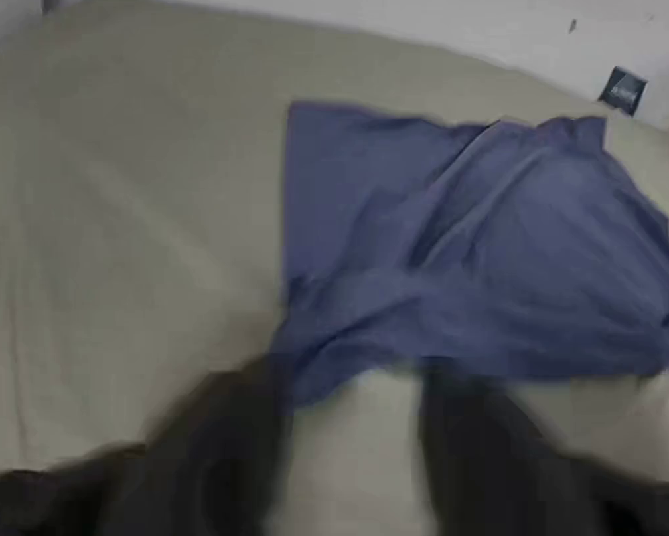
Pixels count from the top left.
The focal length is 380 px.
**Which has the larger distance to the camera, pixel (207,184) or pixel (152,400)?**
Pixel (207,184).

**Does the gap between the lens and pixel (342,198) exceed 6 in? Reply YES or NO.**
YES.

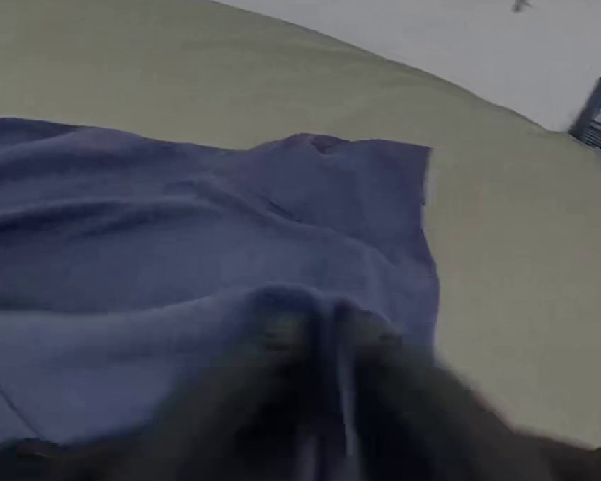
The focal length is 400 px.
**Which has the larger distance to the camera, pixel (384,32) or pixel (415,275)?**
Pixel (384,32).

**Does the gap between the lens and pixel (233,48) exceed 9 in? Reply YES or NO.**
YES.

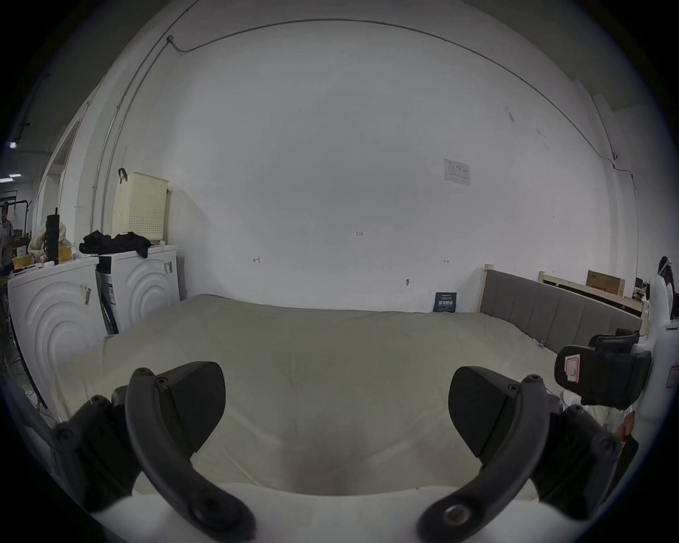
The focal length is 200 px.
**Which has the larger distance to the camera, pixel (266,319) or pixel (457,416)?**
Pixel (266,319).

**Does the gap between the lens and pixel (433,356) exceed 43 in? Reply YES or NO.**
NO.

